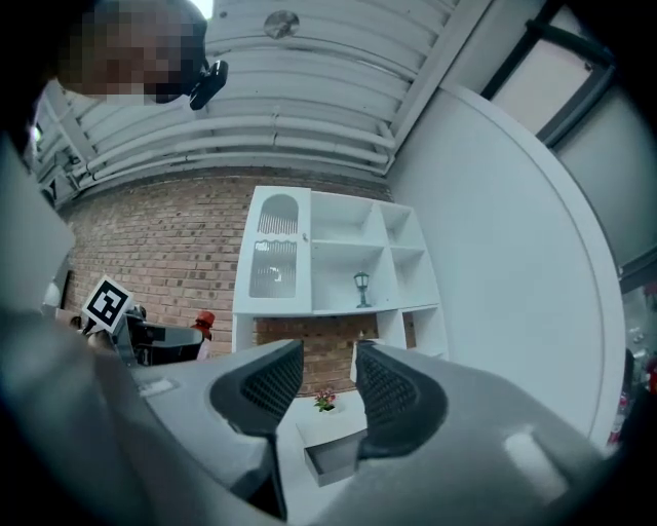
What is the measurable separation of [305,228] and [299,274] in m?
0.227

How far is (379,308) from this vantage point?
662mm

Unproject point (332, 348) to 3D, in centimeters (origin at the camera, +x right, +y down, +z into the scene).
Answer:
(0.6, 50.1, 83.2)

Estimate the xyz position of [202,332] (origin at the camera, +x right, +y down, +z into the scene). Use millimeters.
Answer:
(-203, 110, 191)

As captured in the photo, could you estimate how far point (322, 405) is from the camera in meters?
0.541

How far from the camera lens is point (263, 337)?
770 millimetres

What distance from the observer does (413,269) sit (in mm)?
952

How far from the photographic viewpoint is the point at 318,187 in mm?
1292

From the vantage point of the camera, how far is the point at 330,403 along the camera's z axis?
0.548 metres

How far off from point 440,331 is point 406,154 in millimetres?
1527

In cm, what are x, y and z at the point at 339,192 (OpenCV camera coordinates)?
(7.3, -62.9, 132.5)

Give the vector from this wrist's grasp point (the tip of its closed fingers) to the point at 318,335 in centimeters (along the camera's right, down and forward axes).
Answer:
(-6.4, 36.9, 73.9)

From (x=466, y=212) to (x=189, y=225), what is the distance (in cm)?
185.7

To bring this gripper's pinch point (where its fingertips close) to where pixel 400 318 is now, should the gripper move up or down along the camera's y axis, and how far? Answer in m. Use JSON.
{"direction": "down", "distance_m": 0.210}

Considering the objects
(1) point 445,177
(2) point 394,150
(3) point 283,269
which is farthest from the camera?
(2) point 394,150

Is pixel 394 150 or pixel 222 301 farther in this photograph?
pixel 394 150

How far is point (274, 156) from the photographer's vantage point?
1.148m

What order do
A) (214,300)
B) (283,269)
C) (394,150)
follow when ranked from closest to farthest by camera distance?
(283,269), (214,300), (394,150)

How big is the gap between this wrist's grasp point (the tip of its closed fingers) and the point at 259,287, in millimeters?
547

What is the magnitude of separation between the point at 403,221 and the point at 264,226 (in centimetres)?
93.0

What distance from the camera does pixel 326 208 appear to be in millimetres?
939

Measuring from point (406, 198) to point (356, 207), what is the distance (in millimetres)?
663

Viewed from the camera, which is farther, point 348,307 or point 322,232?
point 322,232

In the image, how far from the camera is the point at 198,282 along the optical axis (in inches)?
30.82

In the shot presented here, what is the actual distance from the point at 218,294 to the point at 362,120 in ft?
6.346

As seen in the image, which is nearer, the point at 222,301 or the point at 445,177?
the point at 222,301

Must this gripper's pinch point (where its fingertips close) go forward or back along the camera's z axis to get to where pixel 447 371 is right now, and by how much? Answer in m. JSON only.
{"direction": "back", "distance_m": 0.053}
